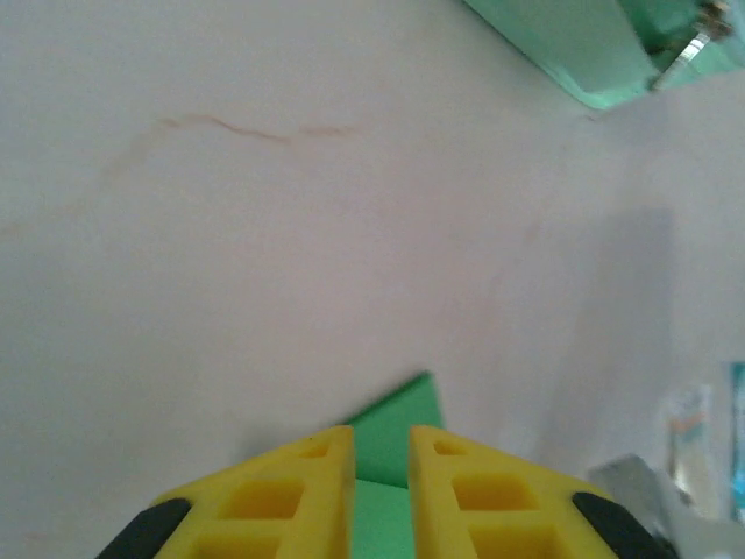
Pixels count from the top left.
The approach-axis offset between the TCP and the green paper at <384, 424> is 6.7 centimetres.
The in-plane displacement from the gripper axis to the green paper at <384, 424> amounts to 0.2 centimetres right and 5.6 centimetres down.
